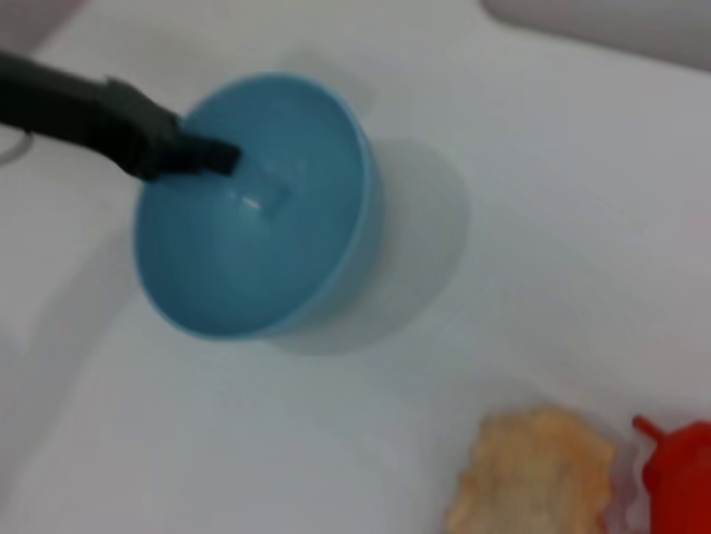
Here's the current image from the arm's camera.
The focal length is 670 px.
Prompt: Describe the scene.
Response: A black gripper reaches in from the left over a tilted round container on a white surface. A tan, rough-edged item and part of a shiny object are at the lower right, and a grey shape is at the top right.

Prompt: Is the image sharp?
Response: No, it's blurry.

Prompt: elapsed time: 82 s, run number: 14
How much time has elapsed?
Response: 82 seconds have elapsed.

Prompt: Compute the depth of the spot at (x=392, y=327) in camera coordinates. (Unit: centimeters)
Response: Approximately 36.9 centimetres.

Prompt: Which is nearer to us in this shot, the spot at (x=673, y=295) or the bowl at (x=261, y=217)?
Response: The nearer one is the spot at (x=673, y=295).

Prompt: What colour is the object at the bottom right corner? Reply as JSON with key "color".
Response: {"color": "red"}

